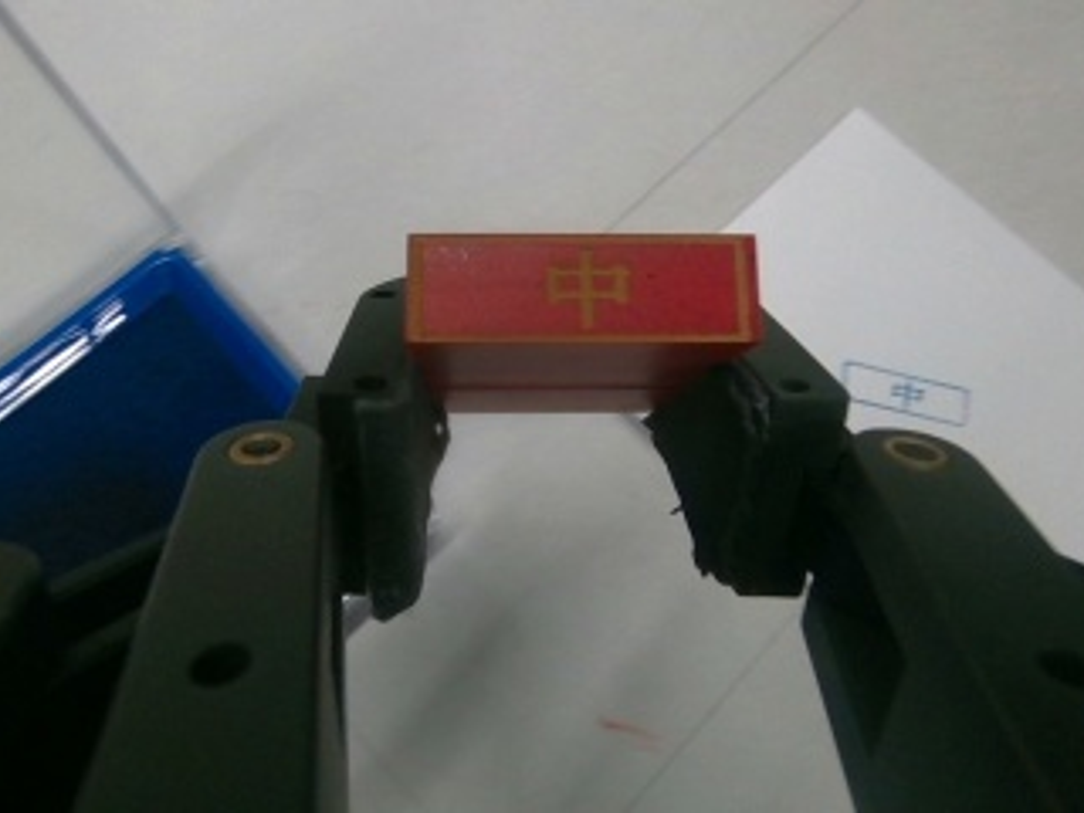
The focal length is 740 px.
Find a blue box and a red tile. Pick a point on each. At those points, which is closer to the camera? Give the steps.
Blue box: pixel (35, 442), depth: about 15.0 cm
Red tile: pixel (580, 313), depth: about 7.8 cm
Comparison: 7.8 < 15.0
Answer: red tile
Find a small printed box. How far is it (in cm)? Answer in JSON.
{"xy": [902, 394], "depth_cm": 17.2}
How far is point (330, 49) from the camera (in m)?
0.20
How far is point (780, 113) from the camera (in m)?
0.19
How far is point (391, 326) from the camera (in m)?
0.09
